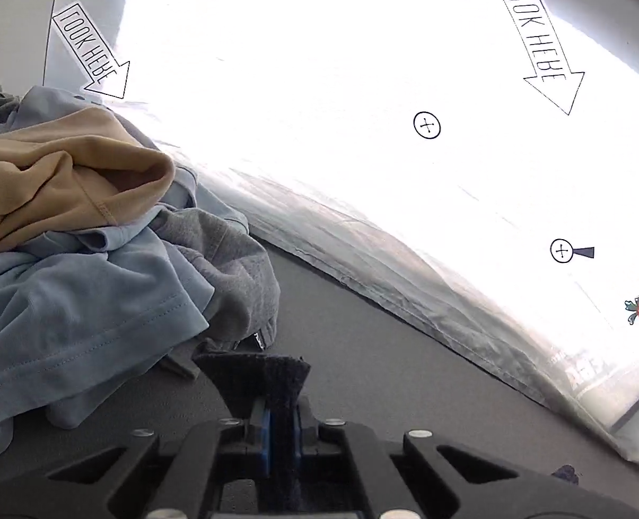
(1) Is the spot at pixel <33, 455> less than 30 cm out from the lens?
Solution: Yes
(2) what depth is the spot at pixel <589, 453> at
Use centimetres. Tell me briefly.
Solution: Looks like 34.9 cm.
(3) Who's closer to the camera, the spot at pixel <368, 49> or the spot at pixel <94, 257>? Answer in a sentence.
Solution: That would be the spot at pixel <94, 257>.
(4) Compared to the spot at pixel <331, 394>, how much farther from the lens is the spot at pixel <354, 74>? Use centimetres. Tell me briefly.
Solution: Roughly 8.4 cm farther from the camera.
(5) How far away does the spot at pixel <322, 13> sit from the point where this was shot? Use centimetres. Tell me briefly.
Solution: Close to 35.6 cm.
(6) What's the length of the vector from the spot at pixel <354, 74> to the spot at pixel <94, 257>? Use centimetres. Answer in a sentence.
Solution: I get 31.2 cm.
